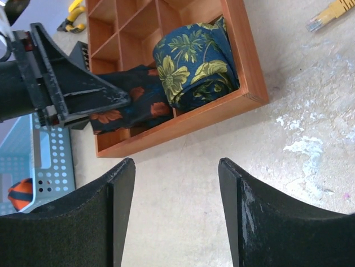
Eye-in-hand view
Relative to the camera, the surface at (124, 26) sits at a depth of 35.4cm.
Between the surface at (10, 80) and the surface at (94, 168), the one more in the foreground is the surface at (10, 80).
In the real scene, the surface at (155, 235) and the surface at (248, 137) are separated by 19.3cm, point to point.
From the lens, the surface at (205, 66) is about 20.6cm away.
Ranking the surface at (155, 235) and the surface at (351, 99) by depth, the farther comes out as the surface at (155, 235).
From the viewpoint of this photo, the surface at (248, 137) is 25.9cm away.
